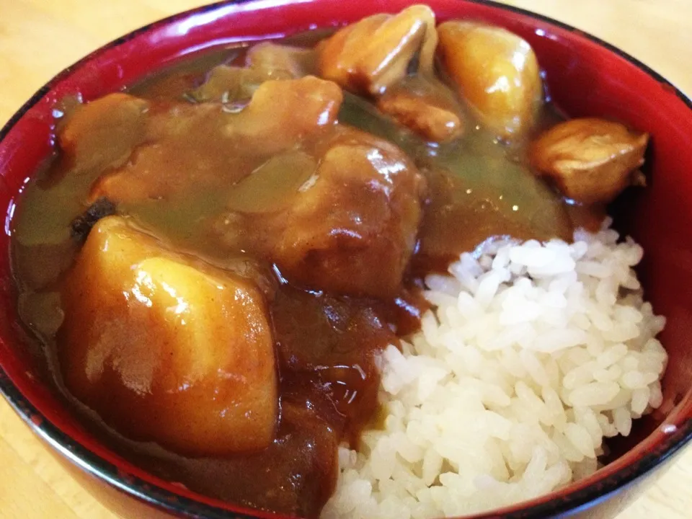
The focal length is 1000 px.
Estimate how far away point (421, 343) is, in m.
0.215
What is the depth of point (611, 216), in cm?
23.5
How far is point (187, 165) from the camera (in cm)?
21.0
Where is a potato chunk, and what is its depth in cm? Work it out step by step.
Pixel: (168, 346)
Edge pixels: (77, 259), (267, 443)
Size in the image = sqrt((267 - 77)^2 + (443 - 259)^2) = 264 px
Real size ≈ 4.8 cm
Distance = focal length * real size / size in the image = 1000 * 4.8 / 264 = 18.2 cm
